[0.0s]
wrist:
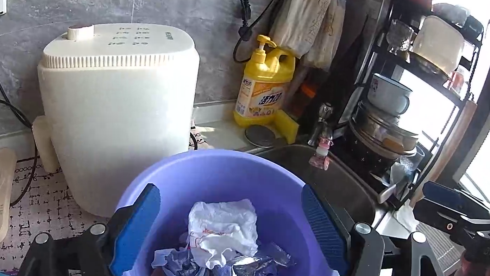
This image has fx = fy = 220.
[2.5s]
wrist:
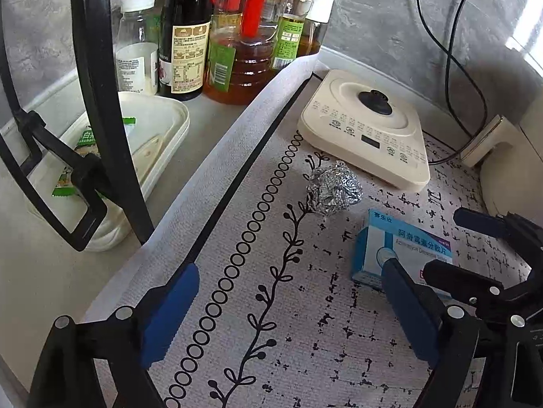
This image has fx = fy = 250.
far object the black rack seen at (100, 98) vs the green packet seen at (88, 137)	the green packet
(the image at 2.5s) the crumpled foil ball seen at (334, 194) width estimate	4.7 cm
